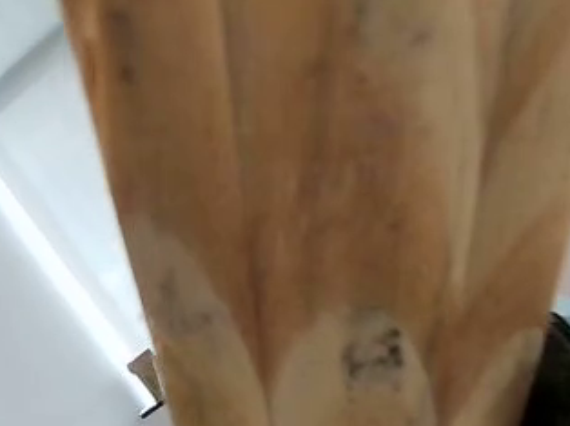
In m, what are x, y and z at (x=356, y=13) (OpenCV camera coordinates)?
(0.006, -0.018, 0.054)

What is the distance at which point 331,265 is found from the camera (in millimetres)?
60

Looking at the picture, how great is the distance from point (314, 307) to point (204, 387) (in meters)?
0.02

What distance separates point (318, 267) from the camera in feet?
0.20

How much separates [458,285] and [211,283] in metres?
0.03

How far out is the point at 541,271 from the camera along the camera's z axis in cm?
6.8

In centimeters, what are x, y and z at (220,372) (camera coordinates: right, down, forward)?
(-0.7, 1.8, 6.2)

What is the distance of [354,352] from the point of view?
6.3 centimetres

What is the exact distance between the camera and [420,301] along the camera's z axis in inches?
2.48

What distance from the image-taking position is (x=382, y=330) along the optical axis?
0.205ft

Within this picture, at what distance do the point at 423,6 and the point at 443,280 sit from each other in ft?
0.09

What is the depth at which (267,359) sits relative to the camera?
0.201ft

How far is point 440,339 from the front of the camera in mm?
65

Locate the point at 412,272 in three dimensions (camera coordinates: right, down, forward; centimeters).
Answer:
(1.3, 0.7, 6.2)

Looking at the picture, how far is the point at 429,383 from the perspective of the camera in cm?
6.6
